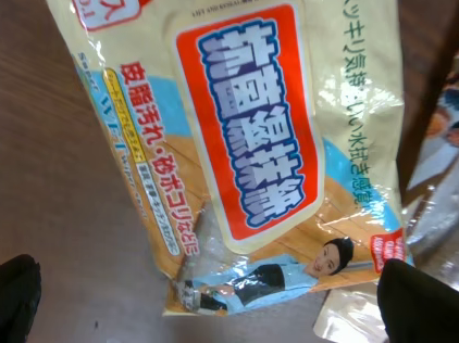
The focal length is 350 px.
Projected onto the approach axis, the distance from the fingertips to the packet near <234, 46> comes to 2.1 inches.
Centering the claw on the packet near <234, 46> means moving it 0.4 inches to the right and 2.0 inches up.
